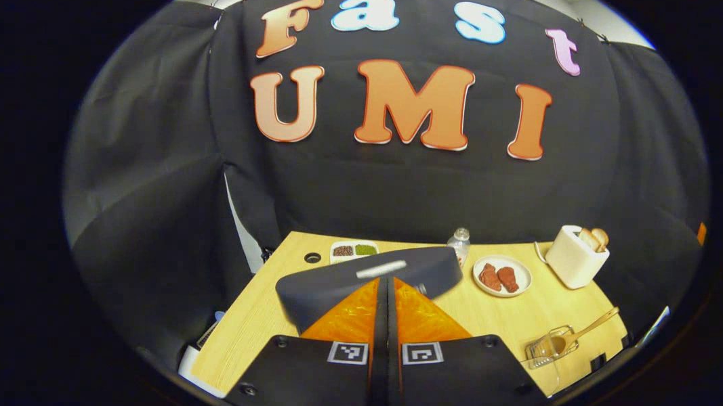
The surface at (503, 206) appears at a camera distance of 667 millimetres.
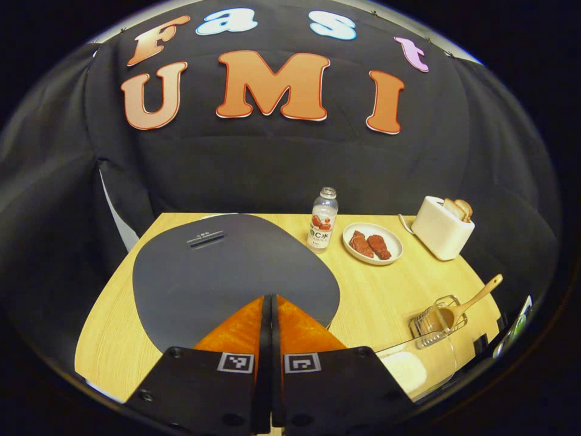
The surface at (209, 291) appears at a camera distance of 159 millimetres.
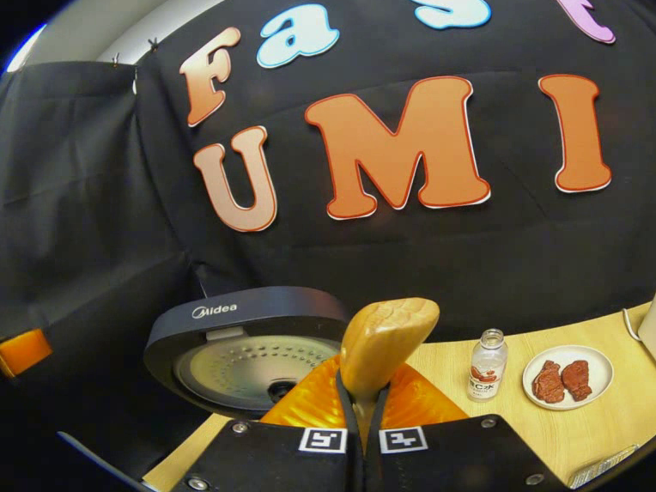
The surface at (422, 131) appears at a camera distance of 487 millimetres.
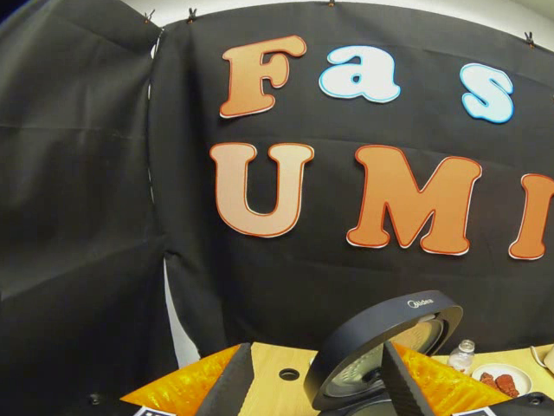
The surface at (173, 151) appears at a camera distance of 881 millimetres.
